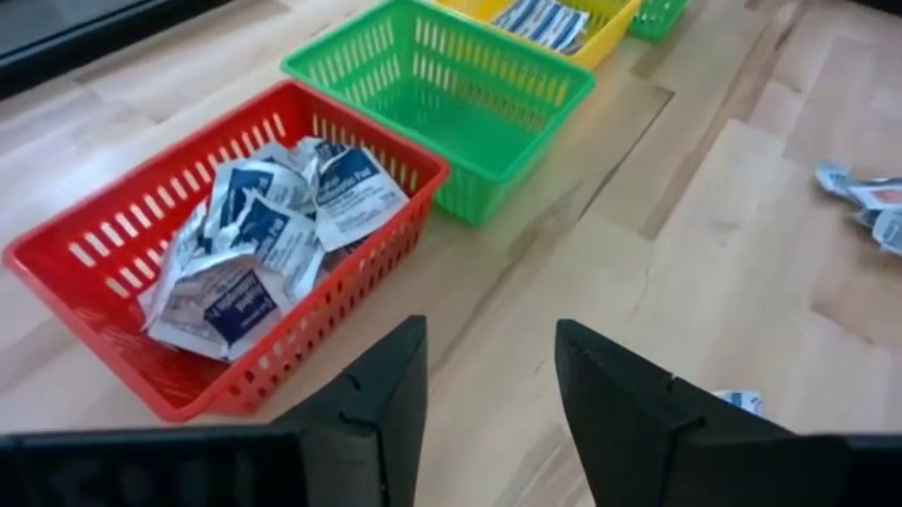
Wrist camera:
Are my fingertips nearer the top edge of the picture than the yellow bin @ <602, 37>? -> No
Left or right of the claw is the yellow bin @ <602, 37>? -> Right
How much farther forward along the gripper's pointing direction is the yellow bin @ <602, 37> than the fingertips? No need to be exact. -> ~24 cm
